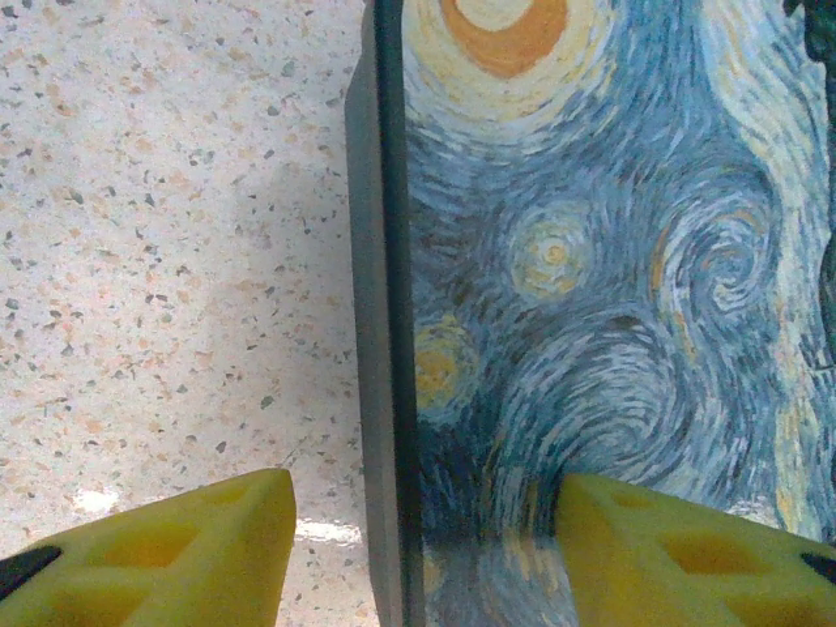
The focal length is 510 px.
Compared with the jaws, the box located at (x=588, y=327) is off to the right.
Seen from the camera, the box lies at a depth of 8cm.
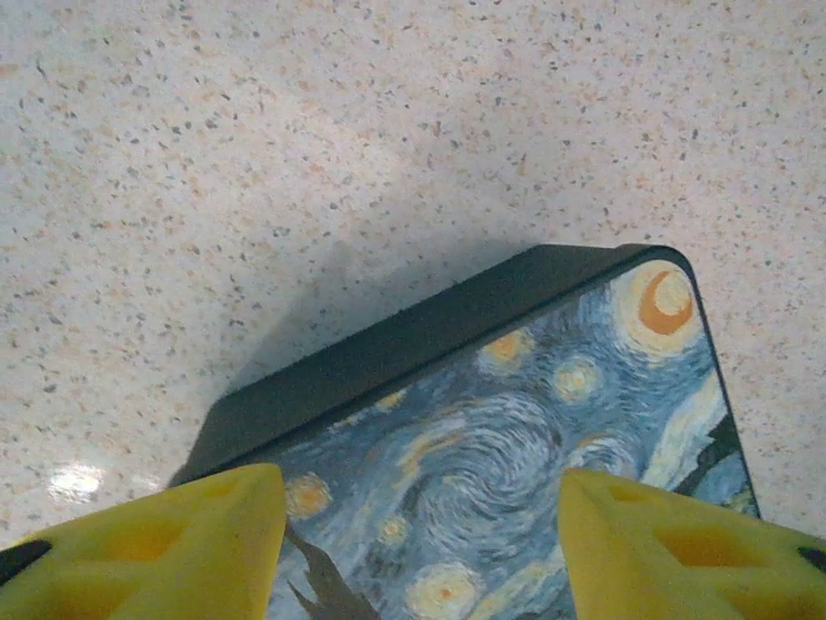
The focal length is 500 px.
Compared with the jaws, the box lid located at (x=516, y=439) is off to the right.
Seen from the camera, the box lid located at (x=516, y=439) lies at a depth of 15cm.
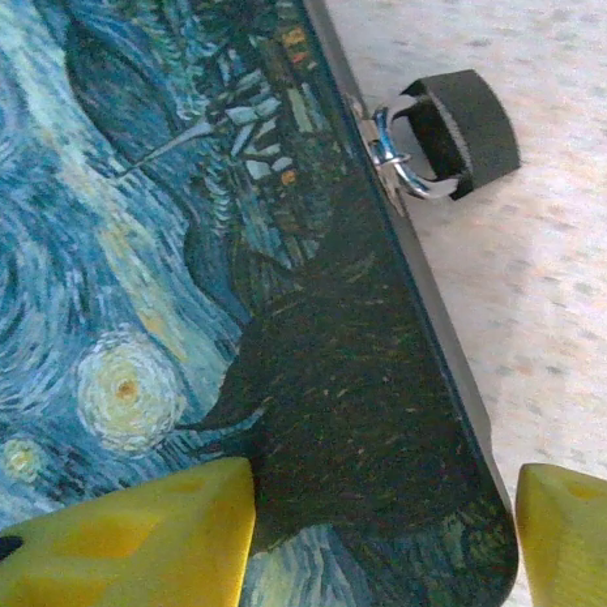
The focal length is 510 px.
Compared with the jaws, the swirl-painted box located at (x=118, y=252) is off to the left.
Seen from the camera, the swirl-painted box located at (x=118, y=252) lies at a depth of 9cm.
